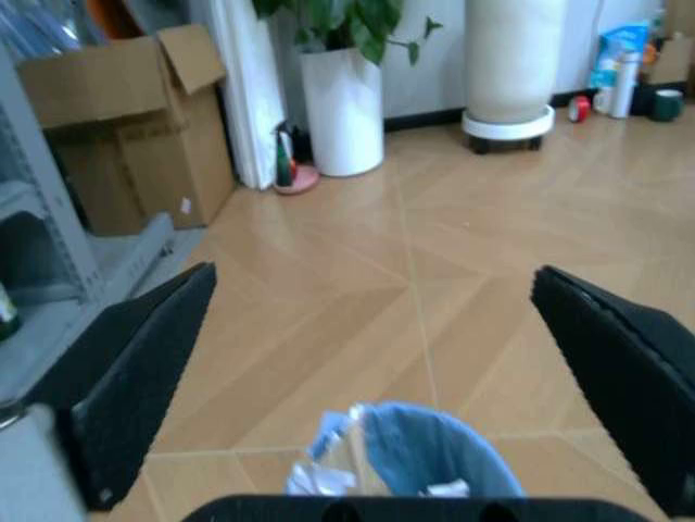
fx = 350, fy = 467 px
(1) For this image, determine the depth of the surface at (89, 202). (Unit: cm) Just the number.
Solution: 143.4
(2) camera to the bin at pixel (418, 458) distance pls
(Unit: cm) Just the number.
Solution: 43.3
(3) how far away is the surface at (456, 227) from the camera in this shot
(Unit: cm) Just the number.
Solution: 119.8
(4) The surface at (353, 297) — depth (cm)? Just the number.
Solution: 100.1
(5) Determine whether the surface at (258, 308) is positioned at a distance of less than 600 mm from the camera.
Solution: no
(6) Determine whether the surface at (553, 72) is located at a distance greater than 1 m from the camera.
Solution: yes
